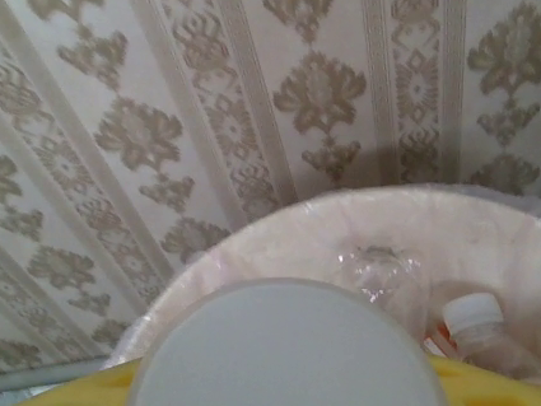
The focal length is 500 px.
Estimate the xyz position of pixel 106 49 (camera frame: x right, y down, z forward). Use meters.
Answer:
(-0.109, -0.103, 0.327)

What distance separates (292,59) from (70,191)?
0.722ft

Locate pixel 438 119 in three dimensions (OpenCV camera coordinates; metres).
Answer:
(0.131, -0.066, 0.385)

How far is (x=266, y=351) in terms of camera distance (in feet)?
0.22

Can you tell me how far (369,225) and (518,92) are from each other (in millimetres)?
178

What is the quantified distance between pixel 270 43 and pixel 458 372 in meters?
0.29

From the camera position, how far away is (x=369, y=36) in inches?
13.03

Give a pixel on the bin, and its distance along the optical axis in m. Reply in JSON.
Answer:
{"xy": [522, 251], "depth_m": 0.263}

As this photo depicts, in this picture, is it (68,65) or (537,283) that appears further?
(68,65)

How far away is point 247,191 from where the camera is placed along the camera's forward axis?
432 mm

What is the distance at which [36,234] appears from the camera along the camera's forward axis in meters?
0.46

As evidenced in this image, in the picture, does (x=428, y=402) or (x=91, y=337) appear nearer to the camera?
(x=428, y=402)

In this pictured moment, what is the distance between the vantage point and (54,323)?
566 mm

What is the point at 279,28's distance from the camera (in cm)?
32.4

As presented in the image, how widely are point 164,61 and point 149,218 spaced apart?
0.16m

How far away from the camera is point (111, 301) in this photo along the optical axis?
21.30 inches

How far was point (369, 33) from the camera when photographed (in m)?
0.33

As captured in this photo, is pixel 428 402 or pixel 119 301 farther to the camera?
pixel 119 301
